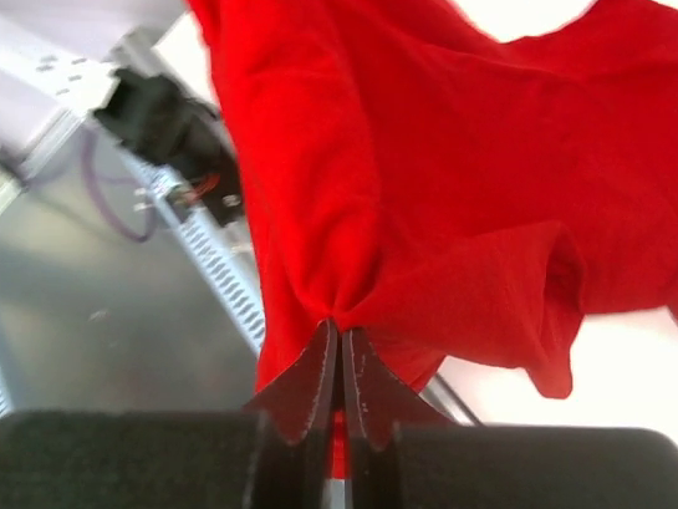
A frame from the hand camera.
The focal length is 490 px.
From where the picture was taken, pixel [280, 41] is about 24 centimetres away.
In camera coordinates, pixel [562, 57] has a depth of 45 centimetres.
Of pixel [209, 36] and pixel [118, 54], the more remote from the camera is pixel [118, 54].
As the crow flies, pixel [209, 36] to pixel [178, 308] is 39 centimetres.
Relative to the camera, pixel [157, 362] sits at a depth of 57 centimetres.
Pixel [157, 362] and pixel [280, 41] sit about 44 centimetres from each other.
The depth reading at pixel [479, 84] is 40 centimetres.
